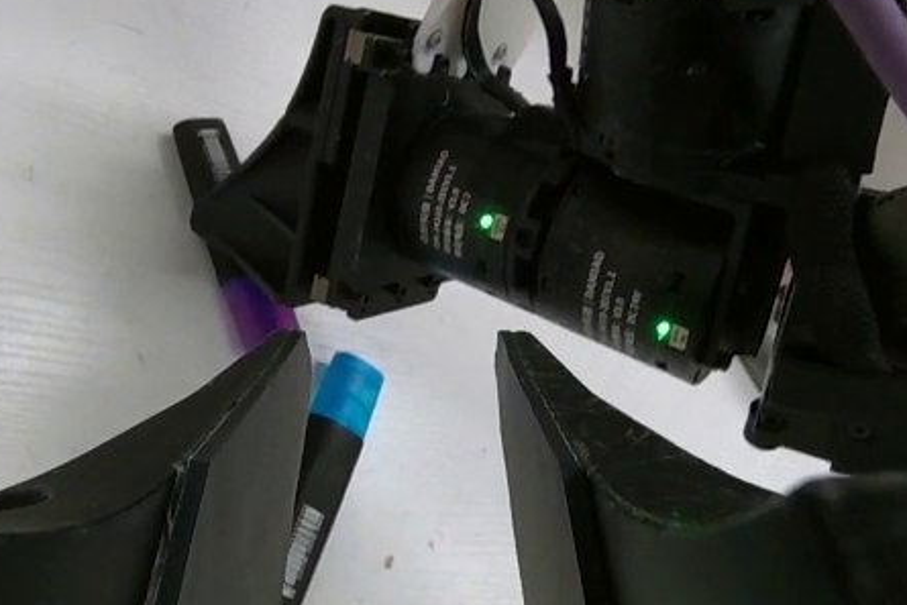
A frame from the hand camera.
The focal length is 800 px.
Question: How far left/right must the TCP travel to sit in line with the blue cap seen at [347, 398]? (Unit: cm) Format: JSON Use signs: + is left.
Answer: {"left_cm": 2.9}

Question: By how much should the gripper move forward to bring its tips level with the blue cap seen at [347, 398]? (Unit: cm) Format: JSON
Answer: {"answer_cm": 8.0}

